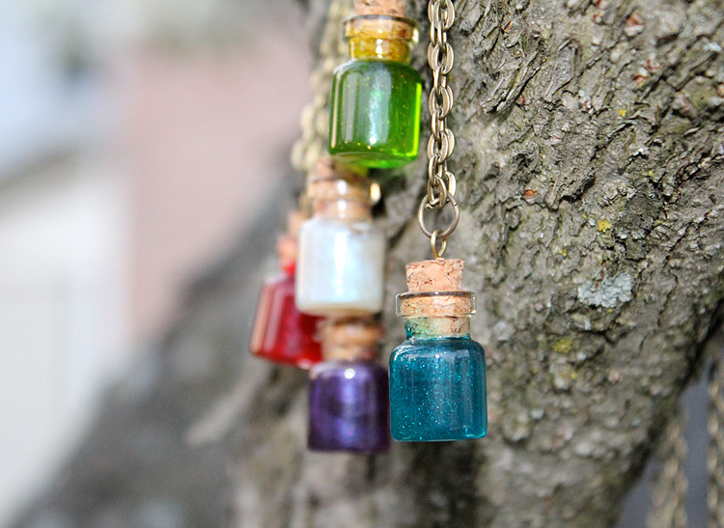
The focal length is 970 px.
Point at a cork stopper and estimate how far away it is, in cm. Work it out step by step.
Position in the image: (437, 294)
Edges: (406, 266), (468, 323)
Apparent size = √((468 - 406)² + (323 - 266)²) = 84 px
Physical size ≈ 1.1 cm
Distance = focal length × physical size / apparent size = 970 × 1.1 / 84 = 12.7 cm
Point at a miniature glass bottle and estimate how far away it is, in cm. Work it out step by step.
Position in the image: (436, 359)
Edges: (434, 261), (438, 440)
Apparent size = √((438 - 434)² + (440 - 261)²) = 179 px
Physical size ≈ 2.4 cm
Distance = focal length × physical size / apparent size = 970 × 2.4 / 179 = 13.0 cm
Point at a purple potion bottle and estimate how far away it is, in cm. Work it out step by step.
Position in the image: (348, 390)
Edges: (348, 451), (349, 319)
Apparent size = √((349 - 348)² + (451 - 319)²) = 132 px
Physical size ≈ 2.0 cm
Distance = focal length × physical size / apparent size = 970 × 2.0 / 132 = 14.7 cm
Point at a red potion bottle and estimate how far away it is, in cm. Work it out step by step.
Position in the image: (284, 318)
Edges: (290, 223), (290, 364)
Apparent size = 364 - 223 = 141 px
Physical size ≈ 2.3 cm
Distance = focal length × physical size / apparent size = 970 × 2.3 / 141 = 15.8 cm
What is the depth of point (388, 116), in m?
0.14
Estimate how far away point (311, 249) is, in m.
0.15
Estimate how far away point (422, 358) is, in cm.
13.0
